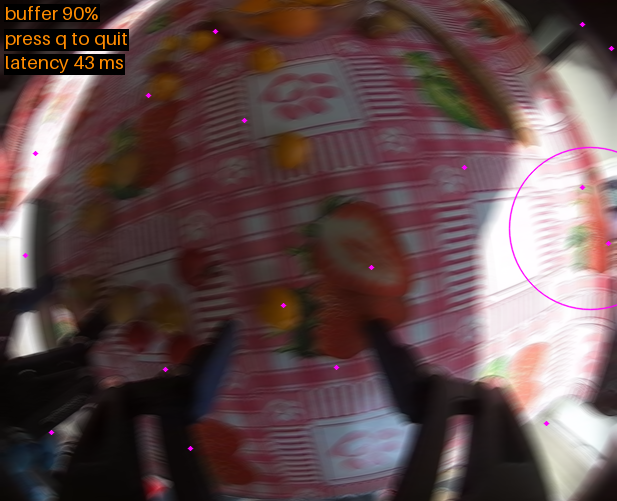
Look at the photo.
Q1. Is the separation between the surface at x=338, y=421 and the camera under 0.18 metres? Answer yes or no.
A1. yes

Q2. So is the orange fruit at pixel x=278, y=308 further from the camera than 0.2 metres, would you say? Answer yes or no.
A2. no

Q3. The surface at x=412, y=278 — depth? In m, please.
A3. 0.121

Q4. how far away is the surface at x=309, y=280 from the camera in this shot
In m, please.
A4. 0.125

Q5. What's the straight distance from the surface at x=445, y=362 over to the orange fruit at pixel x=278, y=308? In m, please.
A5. 0.109

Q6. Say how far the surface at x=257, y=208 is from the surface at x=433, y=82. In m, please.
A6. 0.160

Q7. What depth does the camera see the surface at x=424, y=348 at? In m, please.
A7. 0.120

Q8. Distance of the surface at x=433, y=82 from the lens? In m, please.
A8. 0.116

